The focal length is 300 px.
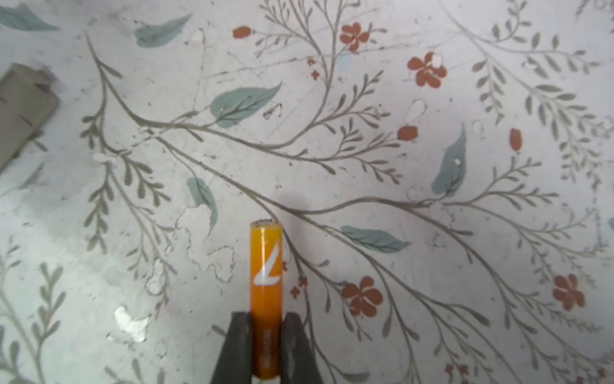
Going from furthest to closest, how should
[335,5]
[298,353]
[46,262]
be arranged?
1. [335,5]
2. [46,262]
3. [298,353]

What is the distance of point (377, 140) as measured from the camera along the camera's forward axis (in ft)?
0.435

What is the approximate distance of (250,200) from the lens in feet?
0.396

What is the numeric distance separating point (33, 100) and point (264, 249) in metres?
0.107

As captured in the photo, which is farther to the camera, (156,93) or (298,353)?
(156,93)

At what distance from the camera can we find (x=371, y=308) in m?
0.129

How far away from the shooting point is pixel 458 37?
142mm

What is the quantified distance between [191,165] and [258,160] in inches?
1.08

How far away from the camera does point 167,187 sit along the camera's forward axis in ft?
0.375

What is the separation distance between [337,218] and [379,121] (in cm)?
4.4

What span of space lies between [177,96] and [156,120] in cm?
1.3

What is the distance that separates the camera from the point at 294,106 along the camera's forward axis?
126 millimetres

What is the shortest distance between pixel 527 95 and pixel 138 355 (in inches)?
7.65

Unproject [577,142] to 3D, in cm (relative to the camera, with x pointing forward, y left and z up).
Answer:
(15.1, -12.0, 2.2)

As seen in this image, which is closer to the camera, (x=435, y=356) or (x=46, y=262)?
(x=46, y=262)

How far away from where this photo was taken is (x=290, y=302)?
123 millimetres

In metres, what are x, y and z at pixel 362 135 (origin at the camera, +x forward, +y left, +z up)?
(0.131, -0.023, 0.023)

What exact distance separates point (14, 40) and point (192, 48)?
73mm

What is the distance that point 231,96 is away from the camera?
12.1 cm

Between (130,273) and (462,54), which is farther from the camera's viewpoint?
(462,54)

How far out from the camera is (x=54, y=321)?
4.11 inches

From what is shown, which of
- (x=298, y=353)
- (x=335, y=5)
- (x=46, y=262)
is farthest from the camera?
(x=335, y=5)

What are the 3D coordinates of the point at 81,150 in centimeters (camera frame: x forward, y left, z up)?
(10.8, 9.1, 1.5)
